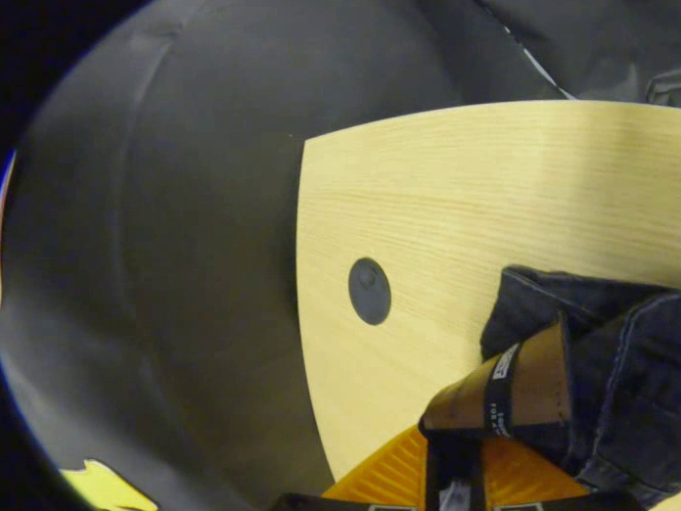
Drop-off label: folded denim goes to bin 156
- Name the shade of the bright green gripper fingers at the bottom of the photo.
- The gripper fingers are orange, not green
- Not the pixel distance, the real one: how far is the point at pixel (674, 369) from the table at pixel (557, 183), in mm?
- 112 millimeters
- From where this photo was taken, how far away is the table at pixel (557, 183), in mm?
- About 120 millimeters.
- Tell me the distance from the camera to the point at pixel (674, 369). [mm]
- About 61 millimeters.
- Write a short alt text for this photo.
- Gripper over dark denim on a wooden table
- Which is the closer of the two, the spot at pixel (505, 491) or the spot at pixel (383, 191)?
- Pretty sure it's the spot at pixel (505, 491).
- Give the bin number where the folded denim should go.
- 156
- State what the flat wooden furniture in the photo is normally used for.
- Putting things on or working at
